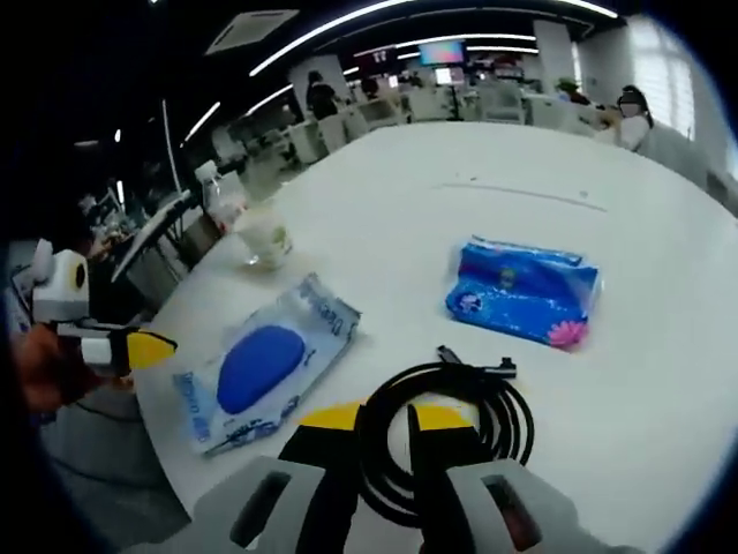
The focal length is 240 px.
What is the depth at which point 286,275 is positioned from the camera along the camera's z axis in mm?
306

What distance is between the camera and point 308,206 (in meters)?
0.45

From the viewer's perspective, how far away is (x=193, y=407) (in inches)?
6.66

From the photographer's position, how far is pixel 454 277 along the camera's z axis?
0.23 metres

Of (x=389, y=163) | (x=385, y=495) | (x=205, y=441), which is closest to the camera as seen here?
(x=385, y=495)

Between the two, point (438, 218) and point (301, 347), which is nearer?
point (301, 347)

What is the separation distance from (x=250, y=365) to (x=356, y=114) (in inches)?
131.85

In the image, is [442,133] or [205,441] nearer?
[205,441]

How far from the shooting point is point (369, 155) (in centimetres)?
60.6

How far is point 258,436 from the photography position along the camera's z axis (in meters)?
0.16

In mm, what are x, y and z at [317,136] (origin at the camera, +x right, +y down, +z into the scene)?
(-955, -2335, 3177)

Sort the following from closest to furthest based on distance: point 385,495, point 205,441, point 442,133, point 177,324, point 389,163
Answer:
point 385,495
point 205,441
point 177,324
point 389,163
point 442,133

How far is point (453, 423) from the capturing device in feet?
0.26

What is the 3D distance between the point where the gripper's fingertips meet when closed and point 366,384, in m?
0.06

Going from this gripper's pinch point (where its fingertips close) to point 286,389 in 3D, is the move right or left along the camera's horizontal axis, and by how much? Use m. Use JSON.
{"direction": "left", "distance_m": 0.090}

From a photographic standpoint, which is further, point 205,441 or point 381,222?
point 381,222

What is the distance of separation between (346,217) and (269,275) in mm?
147

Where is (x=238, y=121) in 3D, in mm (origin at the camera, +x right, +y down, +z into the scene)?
(-2778, -3264, 3377)

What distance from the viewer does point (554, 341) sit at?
0.15m

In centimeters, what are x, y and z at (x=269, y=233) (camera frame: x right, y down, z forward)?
(-13.7, -6.7, 27.8)

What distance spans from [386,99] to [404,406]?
3.00 metres

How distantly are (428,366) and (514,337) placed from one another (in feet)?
0.26

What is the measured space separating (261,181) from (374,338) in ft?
14.87

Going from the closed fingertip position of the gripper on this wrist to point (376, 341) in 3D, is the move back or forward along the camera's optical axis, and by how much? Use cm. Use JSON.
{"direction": "forward", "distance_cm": 7.8}

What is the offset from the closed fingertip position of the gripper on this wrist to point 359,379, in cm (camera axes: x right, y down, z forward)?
(-2.7, 1.7, 5.7)

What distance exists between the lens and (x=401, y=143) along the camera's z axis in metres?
0.62

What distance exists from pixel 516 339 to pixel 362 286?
0.517 feet
